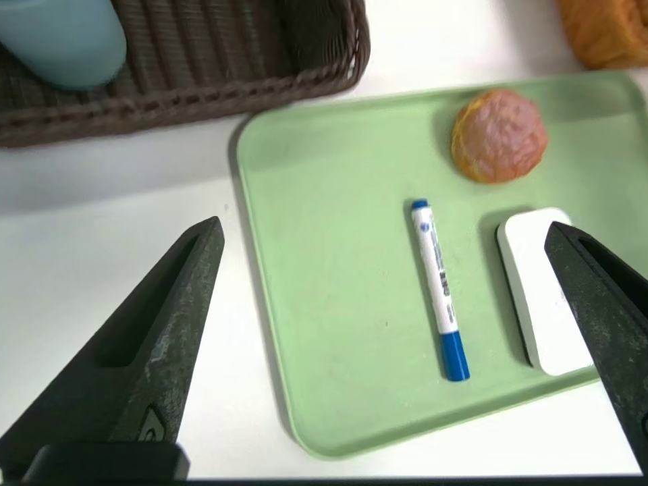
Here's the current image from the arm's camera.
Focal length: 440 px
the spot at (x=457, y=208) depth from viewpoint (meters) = 0.36
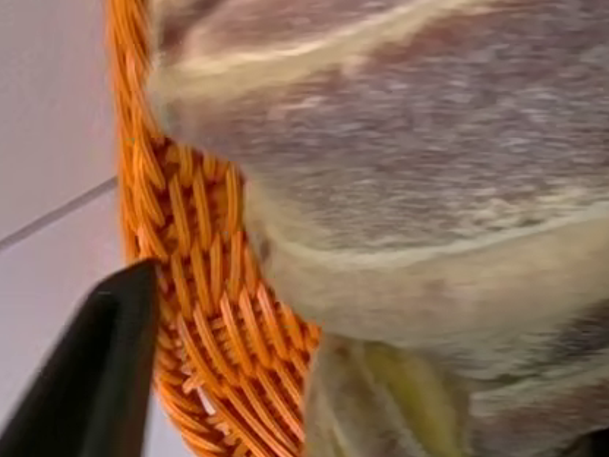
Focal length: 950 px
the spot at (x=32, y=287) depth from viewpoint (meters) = 0.22
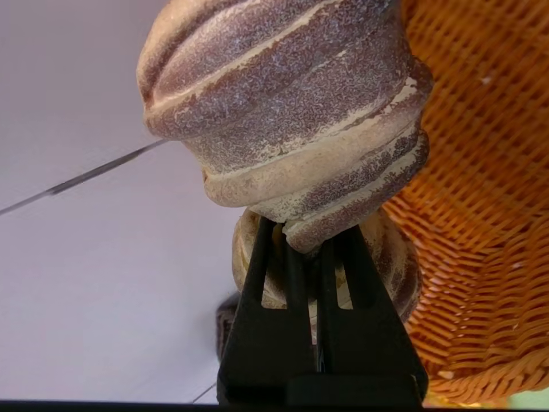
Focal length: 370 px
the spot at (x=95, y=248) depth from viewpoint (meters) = 0.24
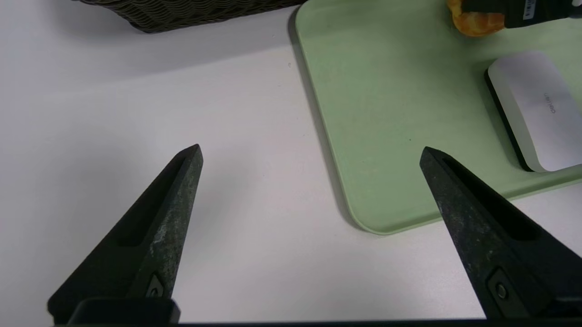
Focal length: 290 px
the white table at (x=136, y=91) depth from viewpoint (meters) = 0.31
